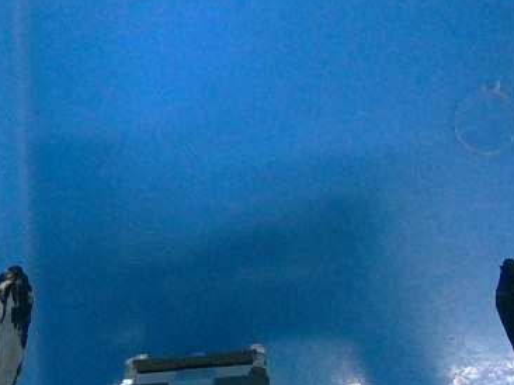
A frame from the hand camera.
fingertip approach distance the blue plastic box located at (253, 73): 58 millimeters.
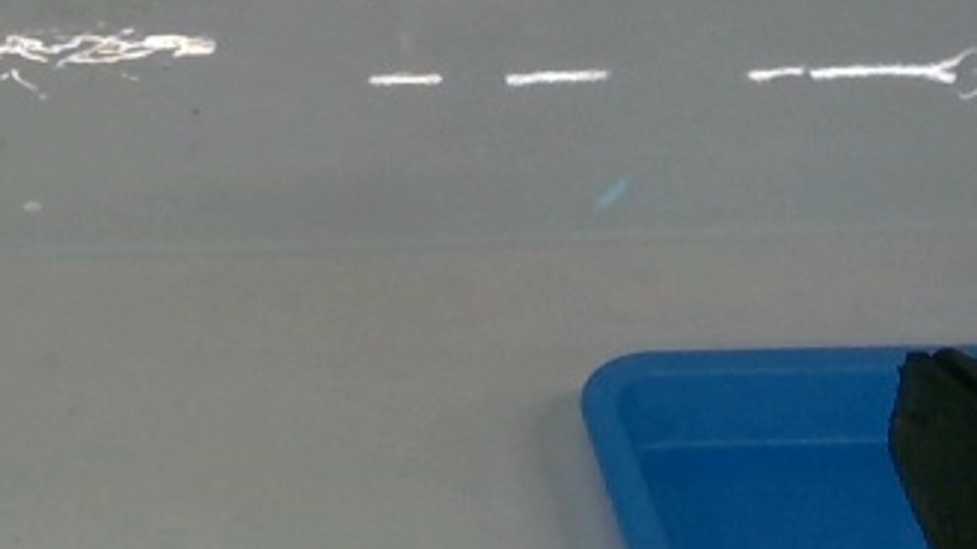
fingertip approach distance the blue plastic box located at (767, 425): 273 millimeters.
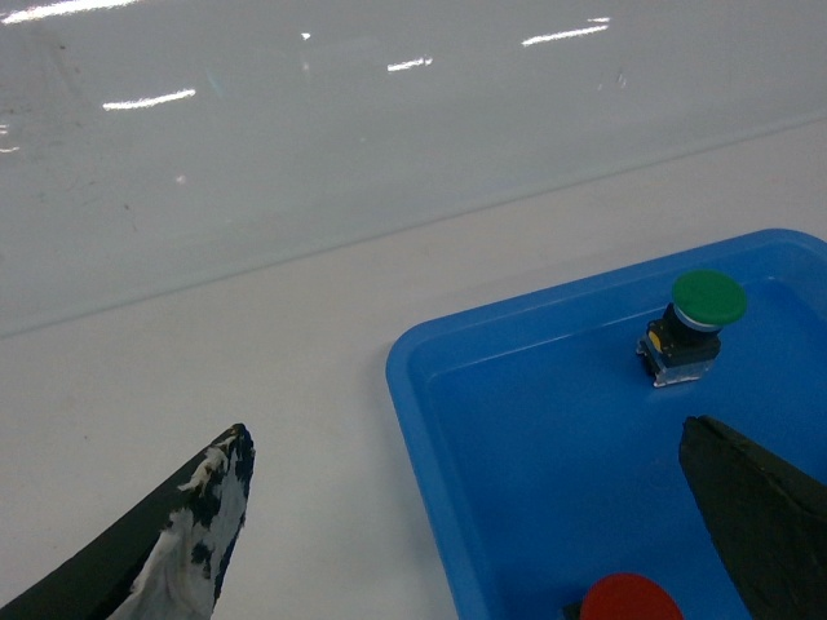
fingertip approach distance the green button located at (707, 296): 181 millimeters.
